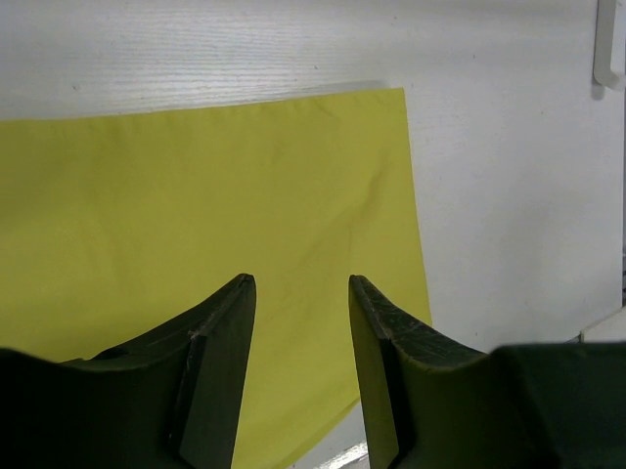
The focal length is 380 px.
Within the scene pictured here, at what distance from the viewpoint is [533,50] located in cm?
42.3

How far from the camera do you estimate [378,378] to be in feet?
0.269

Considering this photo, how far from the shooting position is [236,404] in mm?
116

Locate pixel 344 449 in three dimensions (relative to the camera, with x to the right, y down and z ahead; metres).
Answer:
(0.028, 0.201, 0.364)

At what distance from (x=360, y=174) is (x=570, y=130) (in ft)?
1.066

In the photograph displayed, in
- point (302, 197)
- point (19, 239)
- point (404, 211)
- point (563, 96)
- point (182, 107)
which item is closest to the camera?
point (19, 239)

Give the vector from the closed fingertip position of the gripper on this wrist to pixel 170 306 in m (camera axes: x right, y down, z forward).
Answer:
(-0.097, 0.031, 0.121)

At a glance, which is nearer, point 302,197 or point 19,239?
point 19,239

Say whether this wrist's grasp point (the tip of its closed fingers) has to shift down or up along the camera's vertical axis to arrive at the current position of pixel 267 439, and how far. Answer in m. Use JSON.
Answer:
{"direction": "down", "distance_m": 0.144}

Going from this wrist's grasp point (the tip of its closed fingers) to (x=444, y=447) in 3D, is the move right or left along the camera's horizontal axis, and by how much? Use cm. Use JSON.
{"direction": "right", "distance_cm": 2.3}

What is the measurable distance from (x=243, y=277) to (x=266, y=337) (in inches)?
6.98

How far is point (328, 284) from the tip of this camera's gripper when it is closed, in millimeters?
175

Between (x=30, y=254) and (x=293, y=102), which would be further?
(x=293, y=102)

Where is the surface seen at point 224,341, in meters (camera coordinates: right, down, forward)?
(-0.024, 0.027, 0.100)

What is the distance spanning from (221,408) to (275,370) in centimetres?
22.3

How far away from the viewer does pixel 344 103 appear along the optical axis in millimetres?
309

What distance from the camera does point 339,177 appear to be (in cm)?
31.5

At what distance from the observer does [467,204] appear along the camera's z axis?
40.1 centimetres

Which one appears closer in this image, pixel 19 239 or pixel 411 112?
pixel 19 239

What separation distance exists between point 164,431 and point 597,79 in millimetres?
606

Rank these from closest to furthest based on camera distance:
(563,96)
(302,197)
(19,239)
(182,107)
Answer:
(19,239) → (182,107) → (302,197) → (563,96)

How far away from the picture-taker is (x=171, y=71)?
0.260 meters

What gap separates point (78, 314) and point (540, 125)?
1.623 feet

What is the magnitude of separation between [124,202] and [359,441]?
30.3 centimetres

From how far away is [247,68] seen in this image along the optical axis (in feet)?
0.930

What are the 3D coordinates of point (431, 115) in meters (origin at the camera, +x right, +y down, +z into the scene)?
(0.112, -0.120, 0.367)

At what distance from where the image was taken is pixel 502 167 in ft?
1.377
